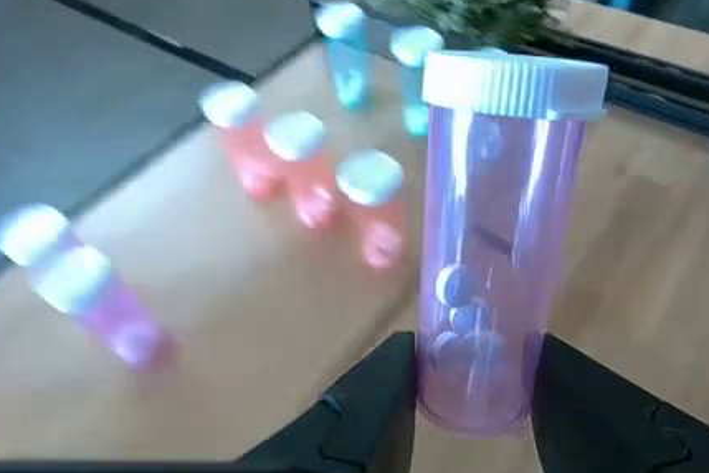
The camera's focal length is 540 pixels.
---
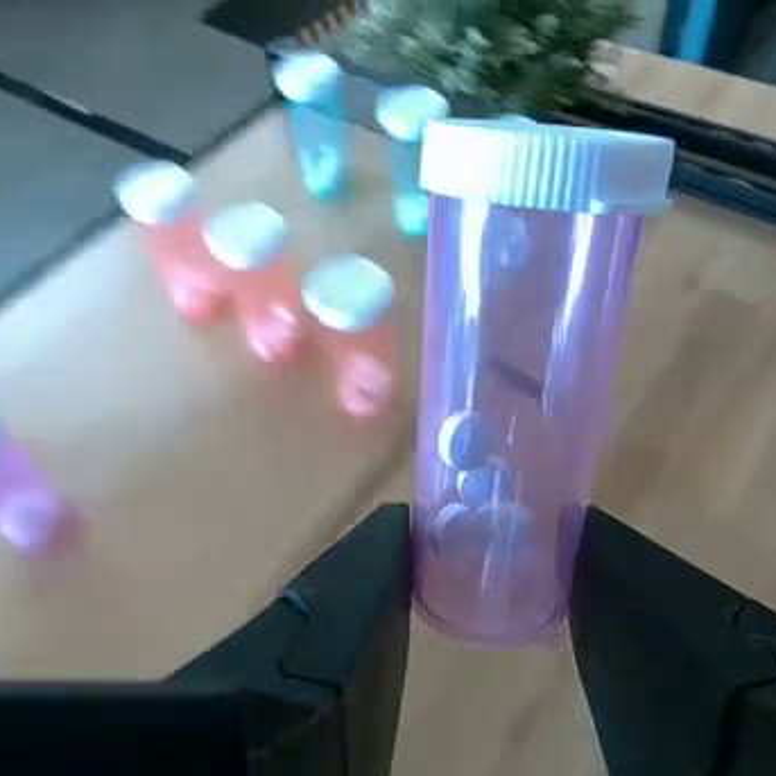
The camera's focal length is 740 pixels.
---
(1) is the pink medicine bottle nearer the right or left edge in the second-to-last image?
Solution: left
